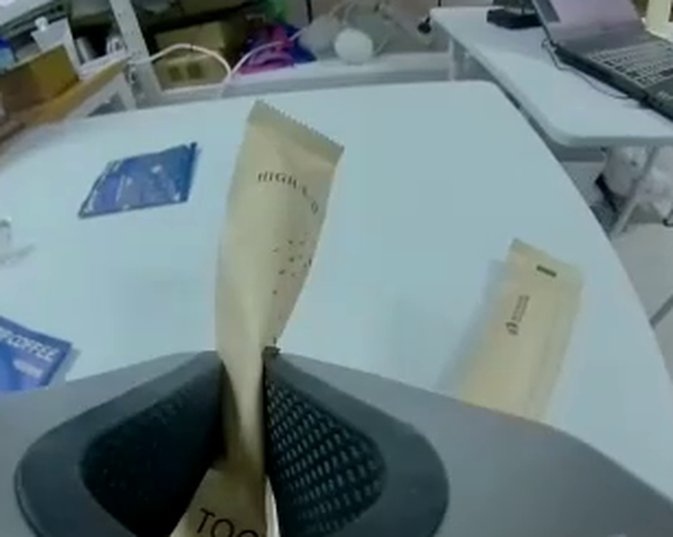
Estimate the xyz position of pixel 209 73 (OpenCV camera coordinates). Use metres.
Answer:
(-0.375, -0.606, 0.854)

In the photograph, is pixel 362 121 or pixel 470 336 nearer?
pixel 470 336

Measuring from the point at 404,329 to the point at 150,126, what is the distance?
0.43 meters

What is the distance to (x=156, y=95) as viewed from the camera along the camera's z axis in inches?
34.72

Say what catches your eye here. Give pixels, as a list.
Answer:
- tan paper toothbrush sleeve (277, 211)

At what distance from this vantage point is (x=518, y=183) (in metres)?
0.30

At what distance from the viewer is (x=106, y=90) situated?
689 millimetres

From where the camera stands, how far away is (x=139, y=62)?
76.7 cm

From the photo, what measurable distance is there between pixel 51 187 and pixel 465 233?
475 mm

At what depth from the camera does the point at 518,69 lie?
47.2 centimetres

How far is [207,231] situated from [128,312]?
9.6cm

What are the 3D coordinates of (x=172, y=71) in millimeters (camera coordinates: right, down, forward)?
(-505, -627, 836)

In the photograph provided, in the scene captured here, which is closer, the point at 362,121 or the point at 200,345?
the point at 200,345

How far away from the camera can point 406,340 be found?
0.715ft

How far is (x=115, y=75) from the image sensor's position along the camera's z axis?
70.5cm

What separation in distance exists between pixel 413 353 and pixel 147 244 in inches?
9.01

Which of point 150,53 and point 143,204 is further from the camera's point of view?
point 150,53

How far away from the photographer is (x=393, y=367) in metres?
0.21
